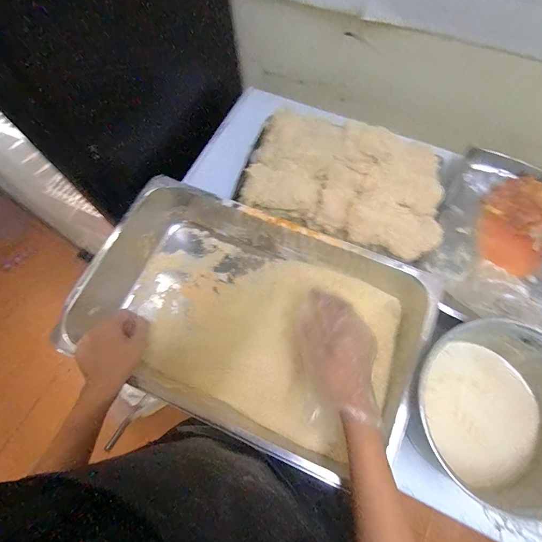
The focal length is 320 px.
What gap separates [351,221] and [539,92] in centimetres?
48.8

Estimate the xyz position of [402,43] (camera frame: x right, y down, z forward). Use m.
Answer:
(0.253, -0.436, 0.624)

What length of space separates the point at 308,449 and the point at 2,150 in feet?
3.331

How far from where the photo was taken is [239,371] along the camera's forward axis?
0.542 metres

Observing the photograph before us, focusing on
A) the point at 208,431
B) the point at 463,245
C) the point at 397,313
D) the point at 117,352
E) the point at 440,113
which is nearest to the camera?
the point at 208,431

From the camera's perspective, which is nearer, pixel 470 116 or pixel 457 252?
pixel 457 252

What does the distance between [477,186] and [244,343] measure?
57.3 cm

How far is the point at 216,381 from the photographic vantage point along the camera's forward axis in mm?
536

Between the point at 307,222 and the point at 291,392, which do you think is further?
the point at 307,222

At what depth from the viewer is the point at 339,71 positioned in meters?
0.760

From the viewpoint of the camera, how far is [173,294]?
1.997 ft

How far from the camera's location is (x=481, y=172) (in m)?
0.674

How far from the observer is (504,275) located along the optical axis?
22.13 inches

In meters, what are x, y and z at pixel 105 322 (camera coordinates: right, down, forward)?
(-0.256, 0.080, 0.505)

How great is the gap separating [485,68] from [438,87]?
0.081 m

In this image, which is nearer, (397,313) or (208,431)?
(208,431)

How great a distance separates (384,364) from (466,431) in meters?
0.153

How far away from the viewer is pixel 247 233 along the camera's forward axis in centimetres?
59.6

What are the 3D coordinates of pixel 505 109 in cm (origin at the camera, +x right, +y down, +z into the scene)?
(48.8, -33.4, 66.7)

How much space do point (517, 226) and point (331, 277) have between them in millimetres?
377

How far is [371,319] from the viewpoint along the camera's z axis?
54.9cm

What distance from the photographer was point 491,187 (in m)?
0.648

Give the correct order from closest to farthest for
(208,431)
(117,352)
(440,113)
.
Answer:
(208,431), (117,352), (440,113)
